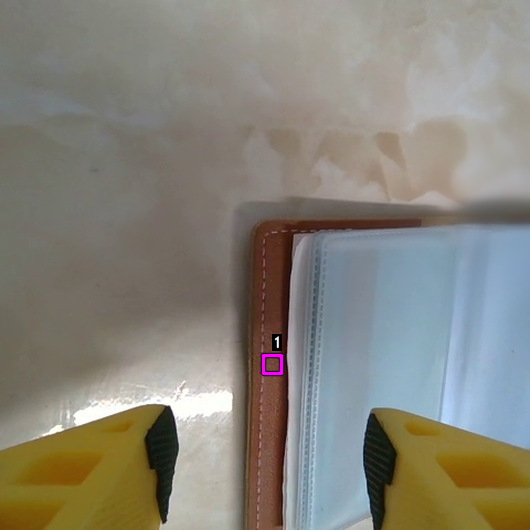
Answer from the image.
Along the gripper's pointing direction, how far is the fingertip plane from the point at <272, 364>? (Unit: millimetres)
28 millimetres ahead.
